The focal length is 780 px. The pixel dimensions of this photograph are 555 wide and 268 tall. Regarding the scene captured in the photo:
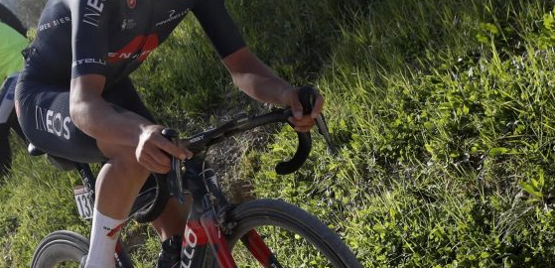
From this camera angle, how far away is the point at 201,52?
247 inches

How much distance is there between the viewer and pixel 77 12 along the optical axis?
2893mm

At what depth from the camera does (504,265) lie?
3.31 meters

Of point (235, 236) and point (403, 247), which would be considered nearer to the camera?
point (235, 236)

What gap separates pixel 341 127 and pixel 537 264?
1.54 m

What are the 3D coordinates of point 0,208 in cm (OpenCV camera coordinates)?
(-250, 68, 689)

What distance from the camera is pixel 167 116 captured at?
20.4ft

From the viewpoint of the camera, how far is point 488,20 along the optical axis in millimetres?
4285

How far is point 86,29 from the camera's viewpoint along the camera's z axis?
2861mm

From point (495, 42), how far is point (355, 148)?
3.03 ft

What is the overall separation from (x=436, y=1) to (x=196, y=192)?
2439mm

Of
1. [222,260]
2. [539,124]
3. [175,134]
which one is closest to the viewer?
[175,134]

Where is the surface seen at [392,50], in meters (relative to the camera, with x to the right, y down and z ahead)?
(0.69, -0.50, 4.70)

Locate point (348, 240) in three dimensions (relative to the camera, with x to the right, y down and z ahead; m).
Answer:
(0.35, 0.53, 3.92)

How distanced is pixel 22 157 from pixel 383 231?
4399 mm

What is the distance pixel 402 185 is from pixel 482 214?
20.2 inches

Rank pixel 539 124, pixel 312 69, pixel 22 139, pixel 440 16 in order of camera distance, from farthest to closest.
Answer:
1. pixel 22 139
2. pixel 312 69
3. pixel 440 16
4. pixel 539 124

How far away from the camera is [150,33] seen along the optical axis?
3283mm

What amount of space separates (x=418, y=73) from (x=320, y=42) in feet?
4.14

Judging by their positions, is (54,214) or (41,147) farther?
(54,214)

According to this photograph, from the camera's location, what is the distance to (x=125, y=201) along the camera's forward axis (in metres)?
3.02

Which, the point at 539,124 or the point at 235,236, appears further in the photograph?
the point at 539,124

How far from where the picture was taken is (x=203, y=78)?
606 cm
